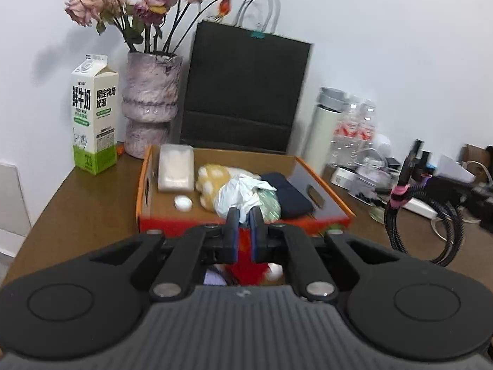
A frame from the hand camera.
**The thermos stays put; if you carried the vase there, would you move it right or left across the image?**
right

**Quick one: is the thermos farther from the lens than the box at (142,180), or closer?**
farther

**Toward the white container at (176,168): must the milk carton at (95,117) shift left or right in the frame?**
right

